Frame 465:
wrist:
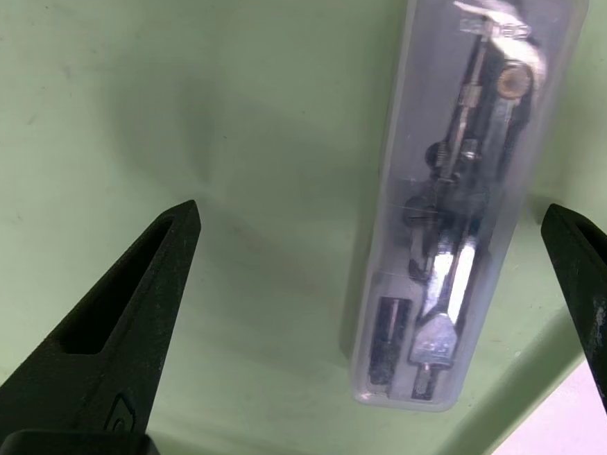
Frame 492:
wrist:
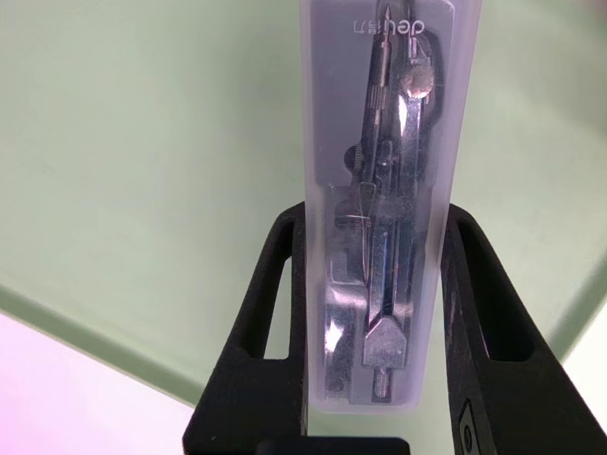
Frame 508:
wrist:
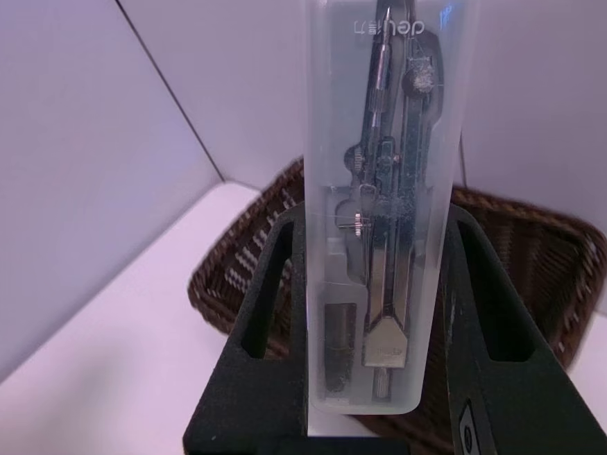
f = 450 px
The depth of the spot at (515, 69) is 26.8 cm.
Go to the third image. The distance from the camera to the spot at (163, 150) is 62.1 cm.
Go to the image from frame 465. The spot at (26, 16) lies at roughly 11.5 cm from the camera.
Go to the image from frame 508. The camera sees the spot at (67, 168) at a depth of 53.7 cm.
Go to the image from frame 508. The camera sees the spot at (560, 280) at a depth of 32.8 cm.
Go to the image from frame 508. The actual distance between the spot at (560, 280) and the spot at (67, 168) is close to 52.3 cm.
